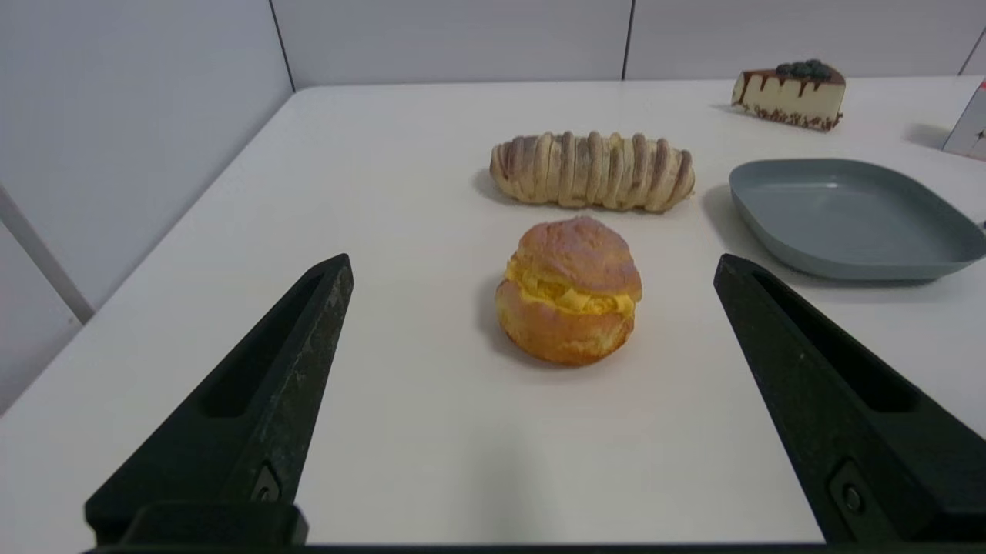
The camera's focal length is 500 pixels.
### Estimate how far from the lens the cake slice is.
Around 0.473 meters.

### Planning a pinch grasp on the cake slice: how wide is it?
Around 0.055 meters.

